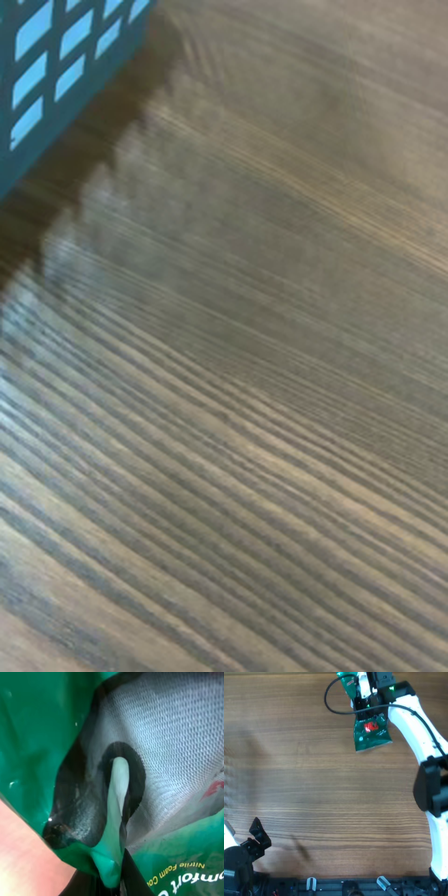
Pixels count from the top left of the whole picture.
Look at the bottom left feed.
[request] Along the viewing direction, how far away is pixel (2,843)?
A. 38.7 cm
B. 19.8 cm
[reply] B
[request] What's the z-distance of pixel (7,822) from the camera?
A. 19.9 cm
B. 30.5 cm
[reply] A
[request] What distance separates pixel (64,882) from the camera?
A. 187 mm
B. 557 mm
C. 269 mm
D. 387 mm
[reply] A
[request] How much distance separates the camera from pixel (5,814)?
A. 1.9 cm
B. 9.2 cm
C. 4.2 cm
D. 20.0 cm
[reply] D
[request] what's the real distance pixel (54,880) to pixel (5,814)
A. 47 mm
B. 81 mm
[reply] B
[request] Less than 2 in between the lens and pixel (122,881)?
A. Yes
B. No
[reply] B
